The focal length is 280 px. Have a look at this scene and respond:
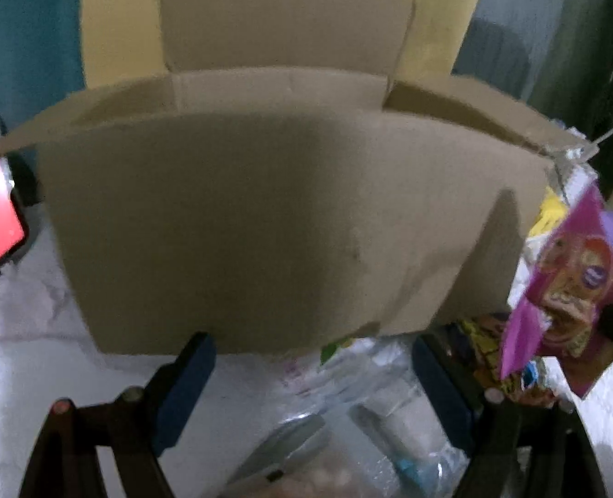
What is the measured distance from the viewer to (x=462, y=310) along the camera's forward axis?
5.54 inches

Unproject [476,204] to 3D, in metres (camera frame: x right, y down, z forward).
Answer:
(0.073, -0.020, 0.104)

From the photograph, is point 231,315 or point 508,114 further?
point 508,114

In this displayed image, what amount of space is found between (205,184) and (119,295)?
0.056 meters

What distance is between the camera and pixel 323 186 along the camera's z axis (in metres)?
0.088

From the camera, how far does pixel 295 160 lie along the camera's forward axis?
0.082 m

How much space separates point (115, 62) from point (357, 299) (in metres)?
0.296

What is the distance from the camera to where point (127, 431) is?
5.3 centimetres

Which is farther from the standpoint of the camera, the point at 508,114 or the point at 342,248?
the point at 508,114

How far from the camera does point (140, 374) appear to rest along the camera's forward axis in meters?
0.154

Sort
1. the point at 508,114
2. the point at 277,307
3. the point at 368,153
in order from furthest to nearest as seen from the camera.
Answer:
the point at 508,114 → the point at 277,307 → the point at 368,153

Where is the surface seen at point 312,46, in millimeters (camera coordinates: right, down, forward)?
(5, -203, 226)

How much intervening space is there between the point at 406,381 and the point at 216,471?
0.142 m

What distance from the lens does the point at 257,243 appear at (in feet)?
0.304

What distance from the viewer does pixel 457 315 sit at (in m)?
0.142

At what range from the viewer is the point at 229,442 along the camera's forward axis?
137 millimetres

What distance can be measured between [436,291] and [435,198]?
0.050m

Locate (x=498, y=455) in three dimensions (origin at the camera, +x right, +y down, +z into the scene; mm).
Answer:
(46, 49, 41)

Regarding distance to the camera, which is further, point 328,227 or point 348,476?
point 348,476

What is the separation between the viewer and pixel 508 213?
0.112 m

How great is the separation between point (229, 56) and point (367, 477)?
35.9cm

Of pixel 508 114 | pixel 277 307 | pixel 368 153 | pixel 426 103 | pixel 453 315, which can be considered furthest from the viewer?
pixel 426 103

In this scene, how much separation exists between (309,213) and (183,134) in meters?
0.047
